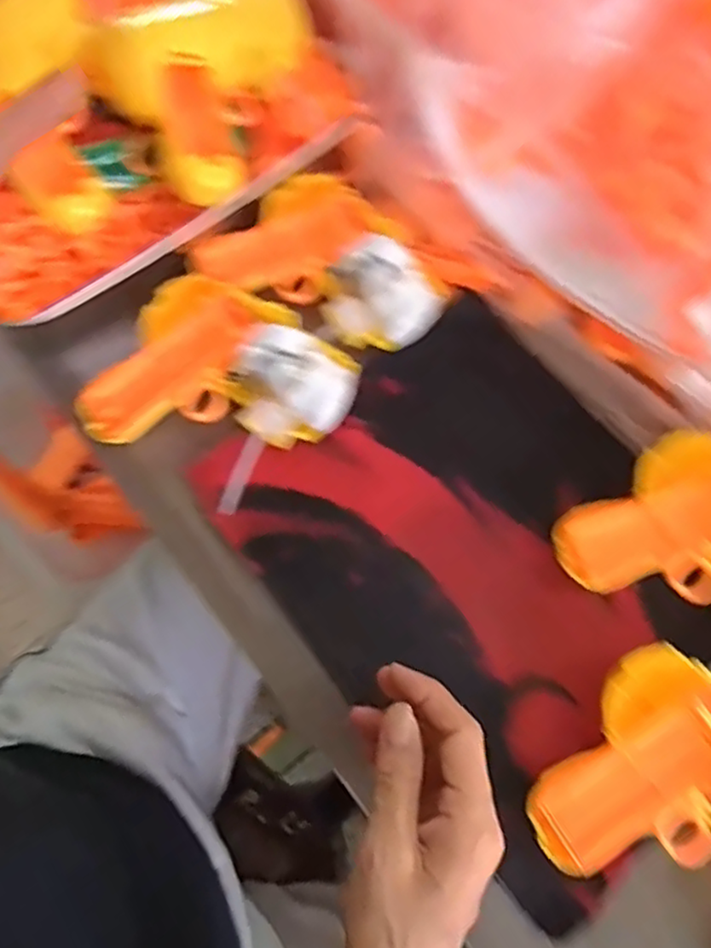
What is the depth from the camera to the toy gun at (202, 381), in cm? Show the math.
Opposite edges: (153, 296), (334, 430)
Real span across the line of sight ≈ 13.9 cm
Apparent span = √((334 − 153)² + (430 − 296)²) = 225 px
Focal length ≈ 670 px
Depth = focal length × real span ÷ apparent span = 670 × 13.9 ÷ 225 = 41.4 cm
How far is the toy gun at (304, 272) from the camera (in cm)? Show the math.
Opposite edges: (211, 238), (420, 338)
Real span across the line of sight ≈ 15.6 cm
Apparent span = √((420 − 211)² + (338 − 238)²) = 232 px
Depth = focal length × real span ÷ apparent span = 670 × 15.6 ÷ 232 = 45.1 cm
